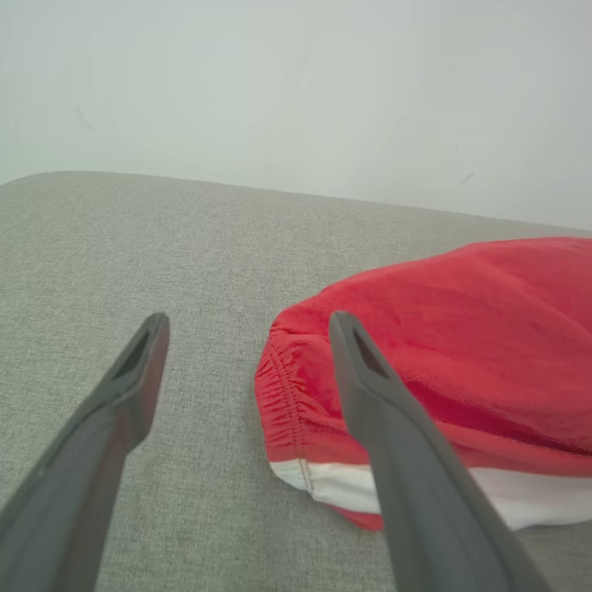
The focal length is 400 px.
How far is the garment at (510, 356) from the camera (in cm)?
18.0
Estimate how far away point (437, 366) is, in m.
0.168
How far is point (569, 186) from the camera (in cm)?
57.3
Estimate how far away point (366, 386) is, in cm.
8.4
